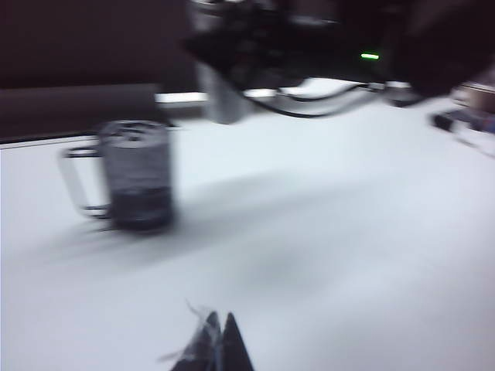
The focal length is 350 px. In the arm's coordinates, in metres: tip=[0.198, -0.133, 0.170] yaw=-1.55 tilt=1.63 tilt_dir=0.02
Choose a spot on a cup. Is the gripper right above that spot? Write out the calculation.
Cup: pixel (138, 174)
Where the gripper would land: below the picture
Error right in the picture: about -0.101 m
Error up in the picture: about 0.239 m
Picture right, in the arm's axes = (cos(yaw), sin(yaw)) = (cos(-1.55), sin(-1.55)) = (0.021, -1.000)
Picture up, in the arm's axes = (-sin(yaw), cos(yaw)) = (1.000, 0.021)
Move = error right * picture right + error up * picture up = -0.101 * (0.021, -1.000) + 0.239 * (1.000, 0.021) = (0.237, 0.106) m
Goal = tip + move = (0.198, -0.133) + (0.237, 0.106) = (0.435, -0.027) m
Distance to move = sqrt(0.237^2 + 0.106^2) = 0.260 m
Lined up (within 0.02 m)? 0.260 >= 0.02, so no
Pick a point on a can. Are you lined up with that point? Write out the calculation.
Can: pixel (223, 96)
Where the gripper would land: below the picture
Error right in the picture: about -0.029 m
Error up in the picture: about 0.340 m
Picture right, in the arm's axes = (cos(yaw), sin(yaw)) = (cos(-1.55), sin(-1.55)) = (0.021, -1.000)
Picture up, in the arm's axes = (-sin(yaw), cos(yaw)) = (1.000, 0.021)
Move = error right * picture right + error up * picture up = -0.029 * (0.021, -1.000) + 0.340 * (1.000, 0.021) = (0.339, 0.036) m
Goal = tip + move = (0.198, -0.133) + (0.339, 0.036) = (0.537, -0.097) m
Distance to move = sqrt(0.339^2 + 0.036^2) = 0.341 m
Lined up (within 0.02 m)? 0.341 >= 0.02, so no
